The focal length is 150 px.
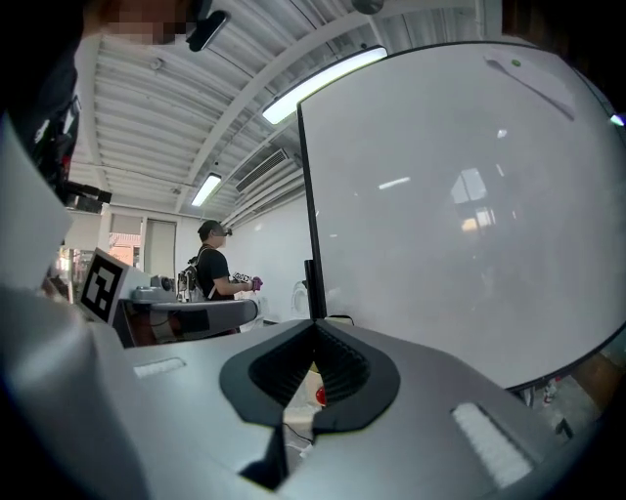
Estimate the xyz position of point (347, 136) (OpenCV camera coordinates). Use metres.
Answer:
(0.079, -0.266, 0.305)

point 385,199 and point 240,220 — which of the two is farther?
point 240,220

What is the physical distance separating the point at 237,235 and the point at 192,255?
4.583 ft

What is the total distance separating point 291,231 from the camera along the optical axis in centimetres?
279.0

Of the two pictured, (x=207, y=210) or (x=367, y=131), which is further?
(x=207, y=210)

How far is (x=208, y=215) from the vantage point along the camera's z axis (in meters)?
3.604

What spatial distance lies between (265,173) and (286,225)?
107.3 centimetres

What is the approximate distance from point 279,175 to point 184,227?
129.60 inches

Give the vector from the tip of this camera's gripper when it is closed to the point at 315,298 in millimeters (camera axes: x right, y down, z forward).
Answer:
(8, 65, 217)

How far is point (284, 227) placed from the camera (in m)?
2.918

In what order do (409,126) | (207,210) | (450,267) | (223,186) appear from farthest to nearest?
(207,210) > (223,186) > (409,126) > (450,267)

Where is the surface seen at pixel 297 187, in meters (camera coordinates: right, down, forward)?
(-0.327, -1.122, 2.721)

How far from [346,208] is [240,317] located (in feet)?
0.884

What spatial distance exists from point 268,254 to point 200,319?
3.155 m

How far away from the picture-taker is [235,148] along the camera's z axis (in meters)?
1.790

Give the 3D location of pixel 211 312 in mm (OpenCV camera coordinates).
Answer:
(-96, 62, 114)

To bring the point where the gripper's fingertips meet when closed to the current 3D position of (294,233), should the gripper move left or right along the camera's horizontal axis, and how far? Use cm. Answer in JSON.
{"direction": "left", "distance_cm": 36.8}

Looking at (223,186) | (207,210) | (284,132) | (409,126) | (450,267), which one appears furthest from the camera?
(207,210)

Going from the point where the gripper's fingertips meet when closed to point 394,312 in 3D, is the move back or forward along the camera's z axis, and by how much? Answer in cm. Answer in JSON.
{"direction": "forward", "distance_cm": 13.3}

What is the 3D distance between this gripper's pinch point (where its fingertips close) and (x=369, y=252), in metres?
0.205

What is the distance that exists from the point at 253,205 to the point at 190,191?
55.92 inches

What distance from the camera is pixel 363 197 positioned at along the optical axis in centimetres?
28.3

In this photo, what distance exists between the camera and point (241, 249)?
3800 mm

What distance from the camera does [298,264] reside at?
2.653 m

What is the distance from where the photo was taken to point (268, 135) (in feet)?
5.467

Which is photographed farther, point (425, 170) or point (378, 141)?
point (378, 141)

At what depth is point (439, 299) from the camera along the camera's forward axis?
19.8 centimetres
